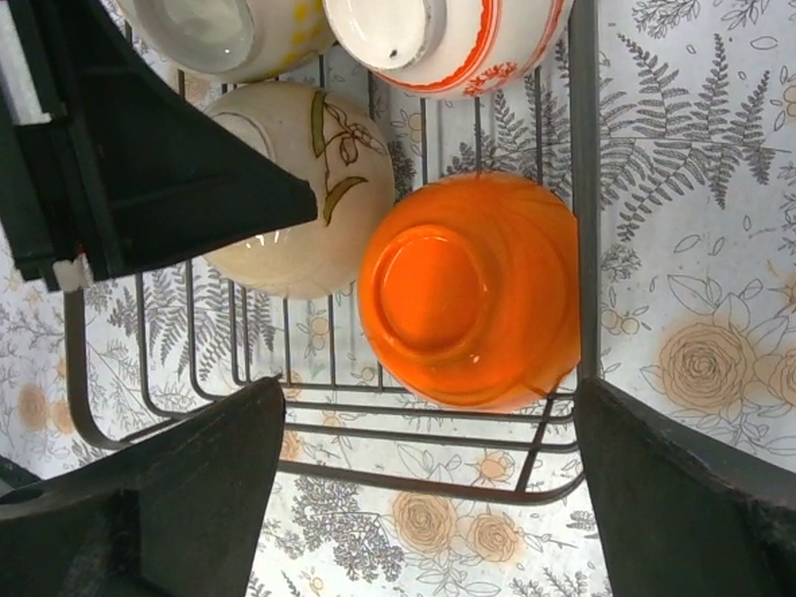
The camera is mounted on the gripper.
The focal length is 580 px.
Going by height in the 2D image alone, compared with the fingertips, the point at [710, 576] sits lower.
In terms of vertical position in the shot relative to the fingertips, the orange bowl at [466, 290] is further up.
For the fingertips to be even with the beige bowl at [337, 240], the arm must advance 12.3 cm.
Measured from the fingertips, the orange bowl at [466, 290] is 8.9 cm away.
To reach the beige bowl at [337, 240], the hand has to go left.
